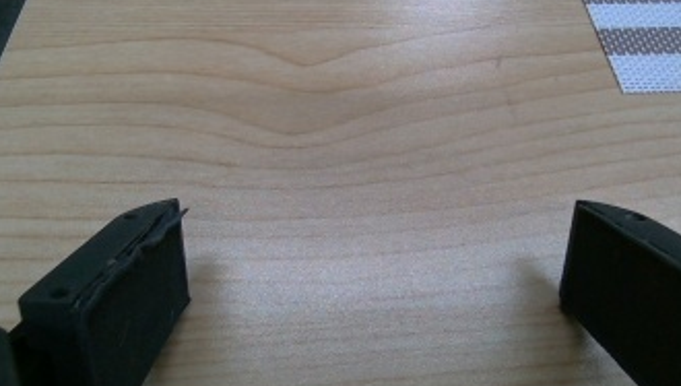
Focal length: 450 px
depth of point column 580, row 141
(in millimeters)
Point column 580, row 141 sits about 119 mm away.

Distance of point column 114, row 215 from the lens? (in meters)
Estimated at 0.11 m.

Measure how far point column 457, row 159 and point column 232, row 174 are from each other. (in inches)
Best guess: 2 in.

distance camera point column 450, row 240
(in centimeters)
It's about 11 cm away.

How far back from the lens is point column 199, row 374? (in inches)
It's 4 in away.

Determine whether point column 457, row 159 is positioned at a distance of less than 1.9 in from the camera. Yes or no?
No

